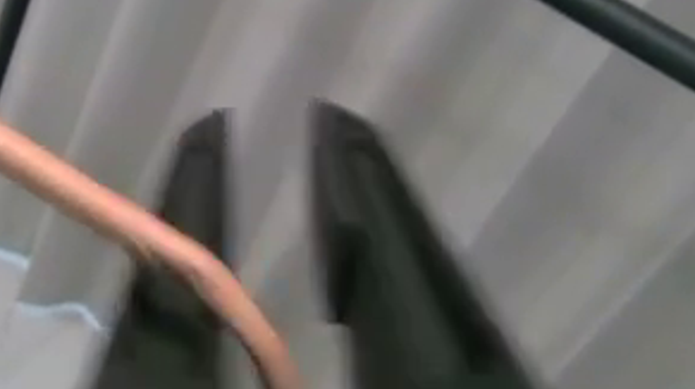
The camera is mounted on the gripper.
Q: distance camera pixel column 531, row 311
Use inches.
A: About 46.4 in
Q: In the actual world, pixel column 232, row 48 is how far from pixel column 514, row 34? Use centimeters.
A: About 42.3 cm
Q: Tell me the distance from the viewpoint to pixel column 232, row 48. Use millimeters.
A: About 1205 mm
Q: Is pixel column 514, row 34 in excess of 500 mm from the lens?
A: Yes
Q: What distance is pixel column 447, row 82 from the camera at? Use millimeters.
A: About 1107 mm
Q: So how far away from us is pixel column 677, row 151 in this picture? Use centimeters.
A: About 104.4 cm
